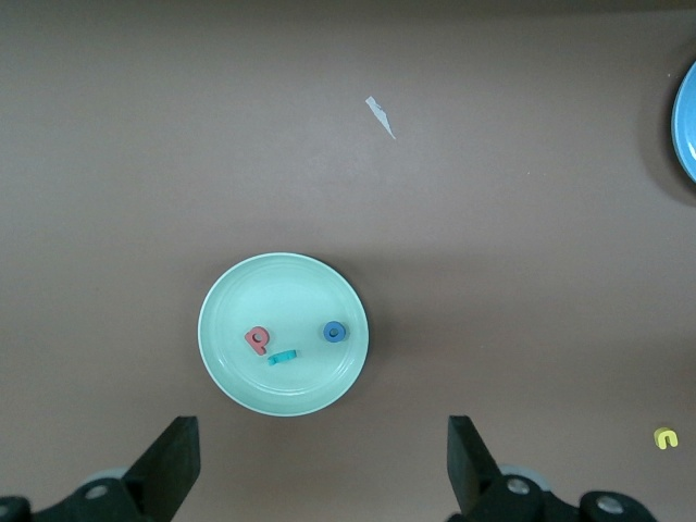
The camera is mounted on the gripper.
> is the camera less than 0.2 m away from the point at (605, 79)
no
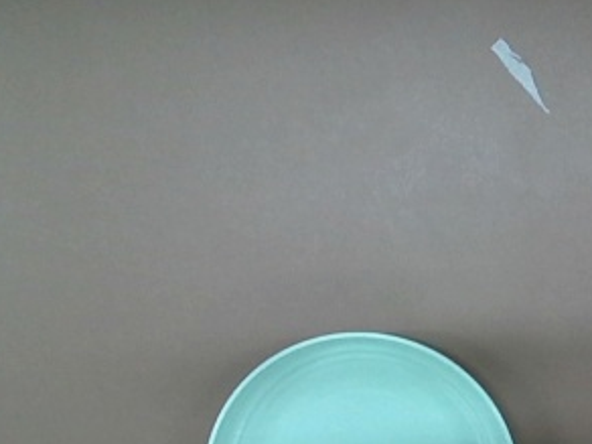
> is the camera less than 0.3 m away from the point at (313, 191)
no
